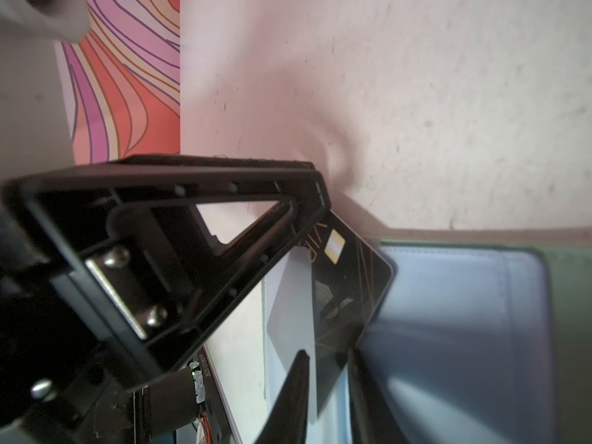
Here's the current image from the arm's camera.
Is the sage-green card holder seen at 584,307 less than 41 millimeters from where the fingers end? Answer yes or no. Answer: No.
